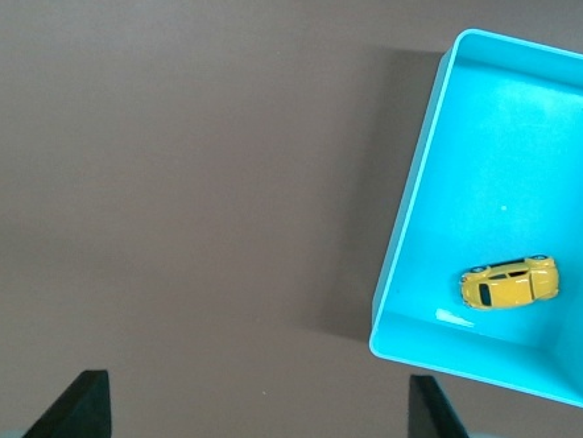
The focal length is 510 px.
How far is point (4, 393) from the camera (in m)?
0.66
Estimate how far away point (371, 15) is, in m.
0.54
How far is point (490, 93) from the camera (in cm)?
54.7
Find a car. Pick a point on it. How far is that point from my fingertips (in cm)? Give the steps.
Where the fingertips would meet: pixel (263, 385), depth ≈ 16.4 cm
Car: pixel (508, 284), depth ≈ 54.3 cm
Forward = object depth − fingertip depth = 54.3 − 16.4 = 37.9 cm
Right of the fingertips ≈ 23.6 cm
Down from the fingertips ≈ 3.0 cm
Total distance = √(forward² + right² + down²) = √(37.9² + 23.6² + 3.0²) = 44.7 cm
